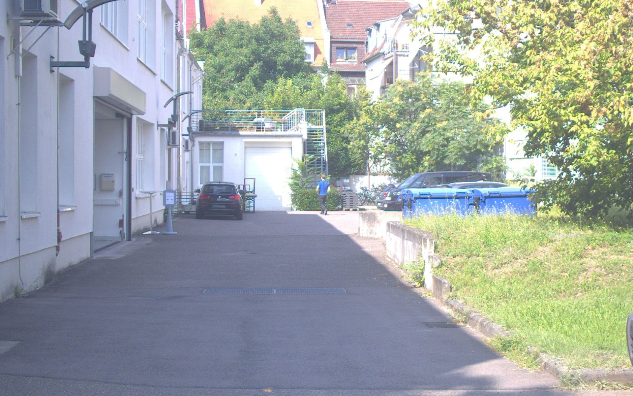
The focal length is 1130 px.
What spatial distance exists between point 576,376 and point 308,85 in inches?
2607

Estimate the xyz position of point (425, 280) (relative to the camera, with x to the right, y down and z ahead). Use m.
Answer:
(1.65, 1.27, 16.82)

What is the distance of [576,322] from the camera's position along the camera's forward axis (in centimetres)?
1121

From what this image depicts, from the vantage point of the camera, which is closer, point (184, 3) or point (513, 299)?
point (513, 299)

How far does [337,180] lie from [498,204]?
36.2m

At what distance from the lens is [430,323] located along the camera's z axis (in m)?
13.2

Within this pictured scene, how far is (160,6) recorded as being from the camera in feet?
113

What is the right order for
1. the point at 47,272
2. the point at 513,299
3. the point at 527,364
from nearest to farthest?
1. the point at 527,364
2. the point at 513,299
3. the point at 47,272

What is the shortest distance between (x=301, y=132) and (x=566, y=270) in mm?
43925

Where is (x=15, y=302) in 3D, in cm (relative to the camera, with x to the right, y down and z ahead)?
(-372, 134, 1405)

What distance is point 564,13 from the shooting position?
59.3 ft

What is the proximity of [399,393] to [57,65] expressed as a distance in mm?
10394

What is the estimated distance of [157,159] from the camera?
3450 cm

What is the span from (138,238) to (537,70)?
1423 centimetres

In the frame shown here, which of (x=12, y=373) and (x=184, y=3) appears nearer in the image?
(x=12, y=373)

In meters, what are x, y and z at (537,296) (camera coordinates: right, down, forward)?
(2.69, 1.22, 13.62)

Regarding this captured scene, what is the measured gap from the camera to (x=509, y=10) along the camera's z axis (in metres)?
18.0

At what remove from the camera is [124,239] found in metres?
28.7

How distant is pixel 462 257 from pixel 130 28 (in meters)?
14.4

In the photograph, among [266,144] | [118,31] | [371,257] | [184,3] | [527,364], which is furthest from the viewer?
[266,144]

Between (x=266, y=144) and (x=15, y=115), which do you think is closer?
(x=15, y=115)

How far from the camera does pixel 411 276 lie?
18792mm

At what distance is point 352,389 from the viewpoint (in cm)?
861
